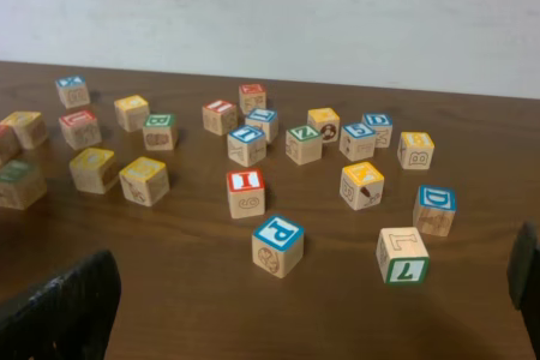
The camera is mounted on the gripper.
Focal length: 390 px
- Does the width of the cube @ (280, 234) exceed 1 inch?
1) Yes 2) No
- 1)
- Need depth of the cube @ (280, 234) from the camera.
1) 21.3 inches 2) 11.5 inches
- 2)
